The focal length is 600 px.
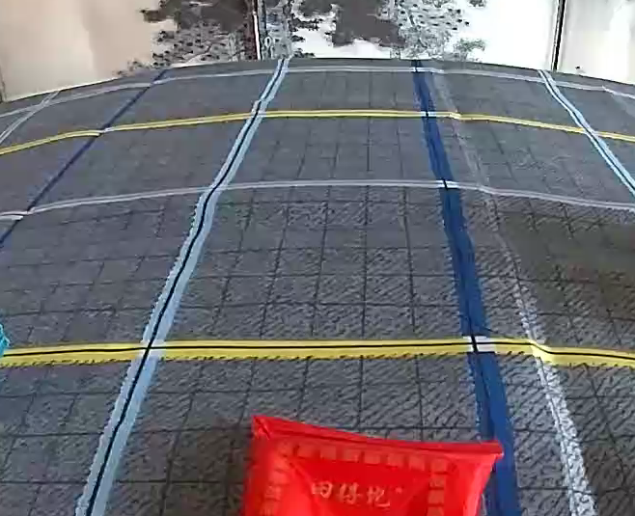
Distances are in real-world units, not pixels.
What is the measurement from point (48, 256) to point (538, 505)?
21.8 centimetres

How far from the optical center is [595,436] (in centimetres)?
14.6

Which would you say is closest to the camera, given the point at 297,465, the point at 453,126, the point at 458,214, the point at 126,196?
the point at 297,465

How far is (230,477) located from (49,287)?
127 mm

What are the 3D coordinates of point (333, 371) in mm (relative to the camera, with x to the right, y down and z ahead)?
(5, 34, 173)

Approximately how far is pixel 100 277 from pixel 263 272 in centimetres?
6.6

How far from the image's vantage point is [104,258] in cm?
23.8

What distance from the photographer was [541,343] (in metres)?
0.180

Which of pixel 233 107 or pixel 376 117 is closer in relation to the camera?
pixel 376 117

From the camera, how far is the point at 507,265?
217mm

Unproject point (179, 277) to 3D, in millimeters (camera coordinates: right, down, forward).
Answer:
(-52, 6, 221)

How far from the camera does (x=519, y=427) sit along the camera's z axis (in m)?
0.151

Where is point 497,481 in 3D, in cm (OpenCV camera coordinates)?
(4.6, 5.5, 13.6)

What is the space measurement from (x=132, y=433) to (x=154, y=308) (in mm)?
58

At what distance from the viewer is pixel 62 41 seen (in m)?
0.926

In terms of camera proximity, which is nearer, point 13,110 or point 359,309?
point 359,309

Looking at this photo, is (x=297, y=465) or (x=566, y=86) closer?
(x=297, y=465)

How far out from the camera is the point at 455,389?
0.538 ft

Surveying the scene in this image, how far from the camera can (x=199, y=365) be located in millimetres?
179

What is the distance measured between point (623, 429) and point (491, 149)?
0.653 feet

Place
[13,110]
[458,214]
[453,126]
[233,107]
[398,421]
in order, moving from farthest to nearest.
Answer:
[13,110] > [233,107] > [453,126] > [458,214] > [398,421]

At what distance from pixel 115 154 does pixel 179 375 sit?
0.206 m

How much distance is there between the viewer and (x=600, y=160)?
309 millimetres
